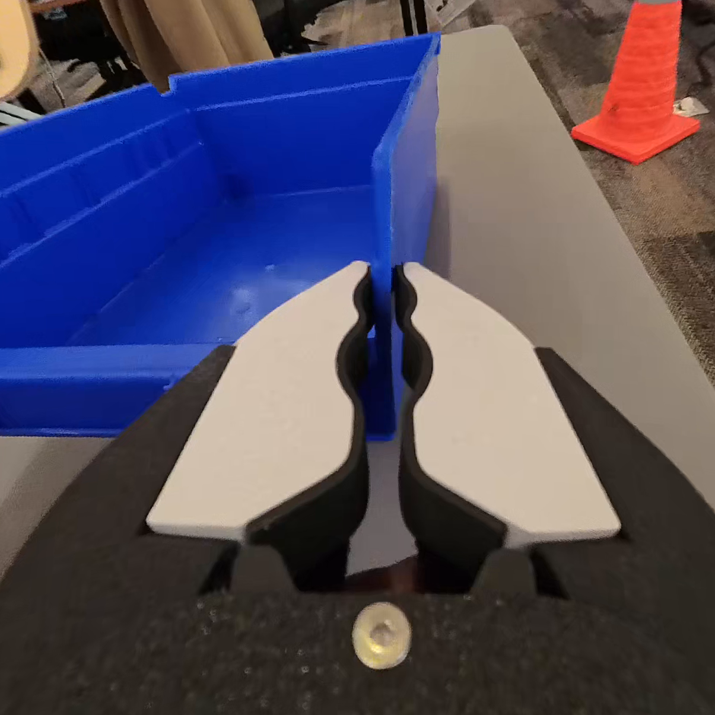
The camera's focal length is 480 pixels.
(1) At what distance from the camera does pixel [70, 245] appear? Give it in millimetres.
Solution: 265
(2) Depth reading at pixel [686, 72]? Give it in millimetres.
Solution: 1700
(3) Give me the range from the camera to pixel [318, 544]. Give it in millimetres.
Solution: 76
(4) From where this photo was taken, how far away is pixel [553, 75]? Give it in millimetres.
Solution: 1924
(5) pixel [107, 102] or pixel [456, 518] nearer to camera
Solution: pixel [456, 518]
